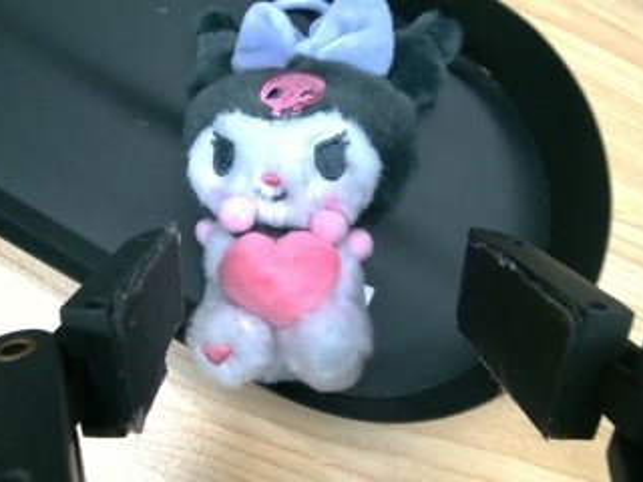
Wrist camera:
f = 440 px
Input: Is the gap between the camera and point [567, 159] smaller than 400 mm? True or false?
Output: True.
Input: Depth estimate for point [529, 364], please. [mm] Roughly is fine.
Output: 80
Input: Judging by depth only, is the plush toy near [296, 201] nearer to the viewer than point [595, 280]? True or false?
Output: True.
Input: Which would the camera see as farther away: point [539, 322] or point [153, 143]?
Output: point [153, 143]
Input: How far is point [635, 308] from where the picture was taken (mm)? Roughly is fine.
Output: 185
